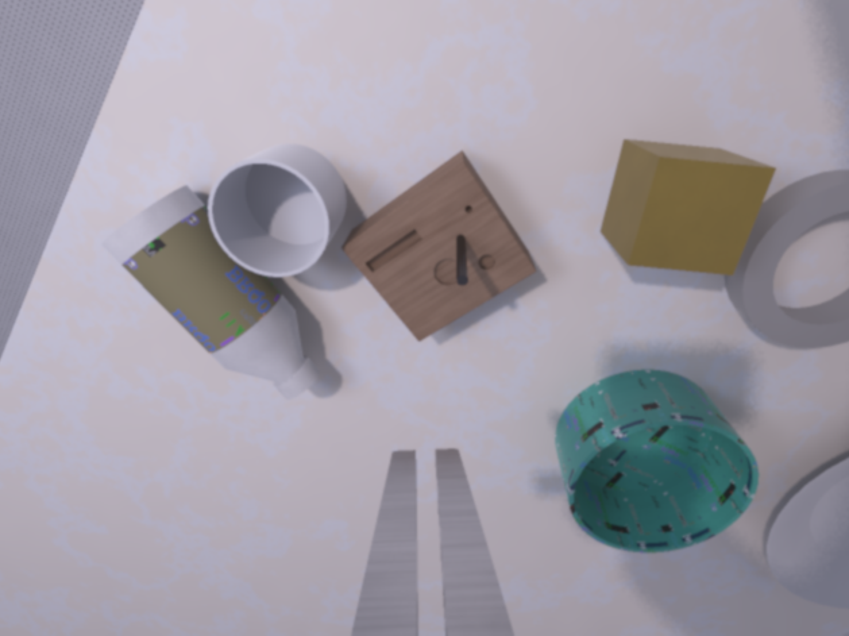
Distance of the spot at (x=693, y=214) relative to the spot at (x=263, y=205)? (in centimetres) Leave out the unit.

25.2

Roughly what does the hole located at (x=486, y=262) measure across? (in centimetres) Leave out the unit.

1.0

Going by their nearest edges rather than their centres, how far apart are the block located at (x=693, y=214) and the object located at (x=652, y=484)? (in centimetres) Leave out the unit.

10.0

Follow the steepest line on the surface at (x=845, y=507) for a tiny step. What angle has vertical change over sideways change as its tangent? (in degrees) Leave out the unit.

0

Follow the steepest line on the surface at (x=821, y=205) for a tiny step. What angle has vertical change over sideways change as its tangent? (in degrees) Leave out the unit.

0

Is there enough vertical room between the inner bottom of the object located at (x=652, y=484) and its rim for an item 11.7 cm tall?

no

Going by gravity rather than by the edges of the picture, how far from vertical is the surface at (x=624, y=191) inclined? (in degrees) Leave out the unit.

0

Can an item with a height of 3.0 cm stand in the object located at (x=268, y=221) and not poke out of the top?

yes

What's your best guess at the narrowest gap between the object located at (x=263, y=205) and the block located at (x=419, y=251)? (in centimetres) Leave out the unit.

0.8

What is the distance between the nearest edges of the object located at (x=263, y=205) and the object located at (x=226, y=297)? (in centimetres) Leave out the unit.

0.9

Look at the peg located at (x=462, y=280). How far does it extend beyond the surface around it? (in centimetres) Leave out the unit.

6.1

